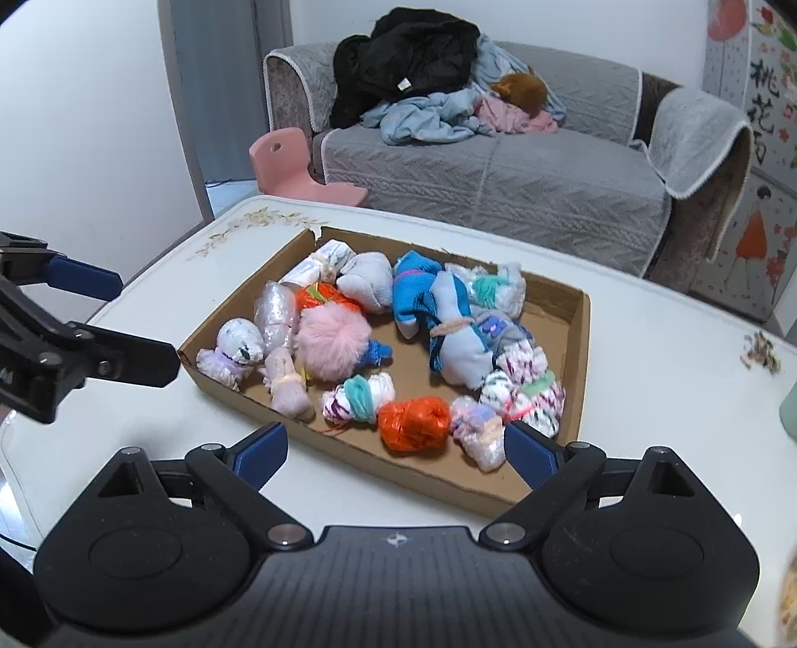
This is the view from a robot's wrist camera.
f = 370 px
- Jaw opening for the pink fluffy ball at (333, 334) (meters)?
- 0.047 m.
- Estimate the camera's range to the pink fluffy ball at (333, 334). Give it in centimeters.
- 24.1 cm.
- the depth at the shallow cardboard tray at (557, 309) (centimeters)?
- 30.2 cm.
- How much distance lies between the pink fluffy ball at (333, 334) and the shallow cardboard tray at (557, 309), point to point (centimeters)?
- 19.2 cm.
